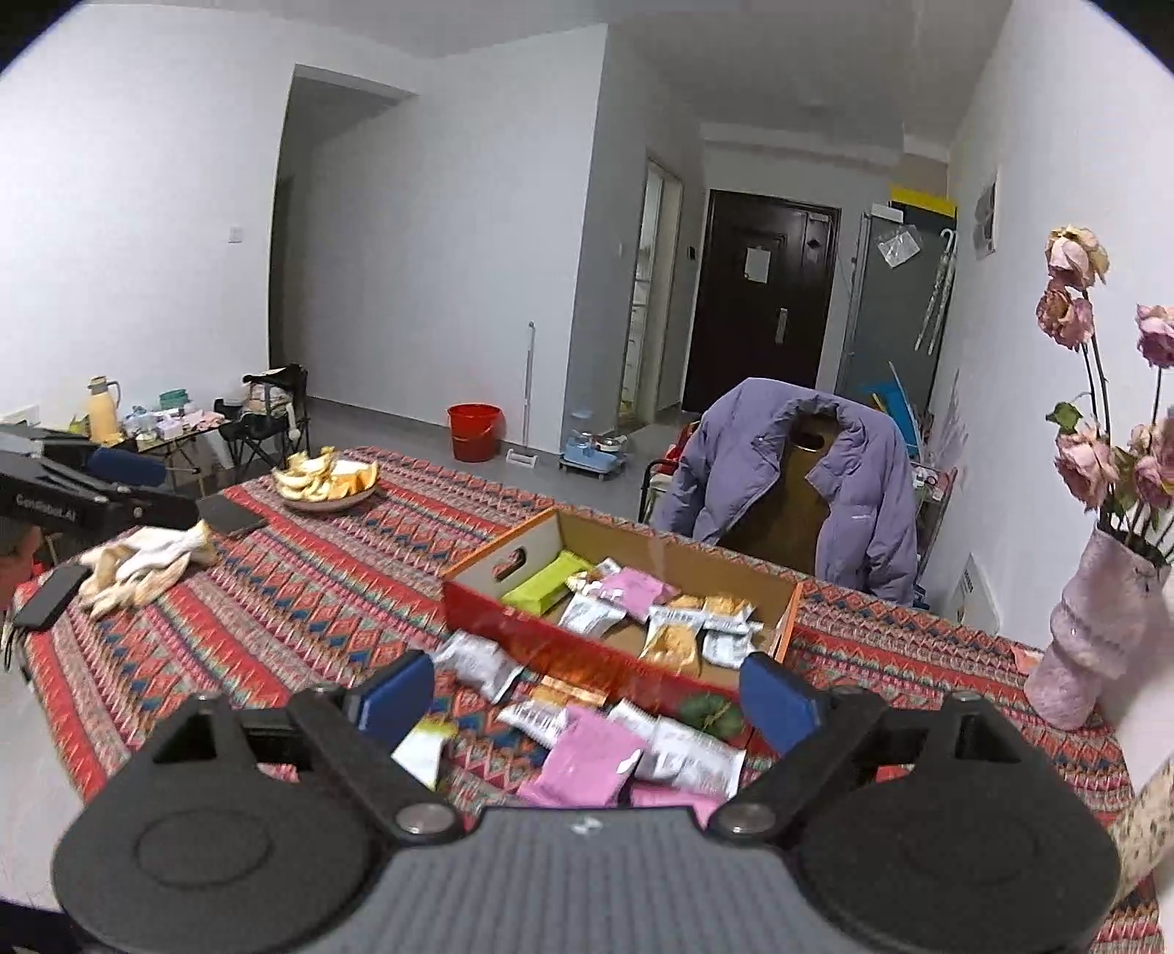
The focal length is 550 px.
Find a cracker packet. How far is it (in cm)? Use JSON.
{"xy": [478, 660], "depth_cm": 47.7}
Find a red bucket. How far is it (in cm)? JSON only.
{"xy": [475, 425], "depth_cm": 314.1}
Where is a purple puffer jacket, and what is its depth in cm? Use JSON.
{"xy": [866, 548], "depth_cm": 118.1}
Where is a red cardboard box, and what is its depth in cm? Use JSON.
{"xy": [605, 664], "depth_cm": 46.2}
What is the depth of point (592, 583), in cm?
63.1
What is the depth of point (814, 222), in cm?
382.4
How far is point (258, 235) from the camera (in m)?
2.202
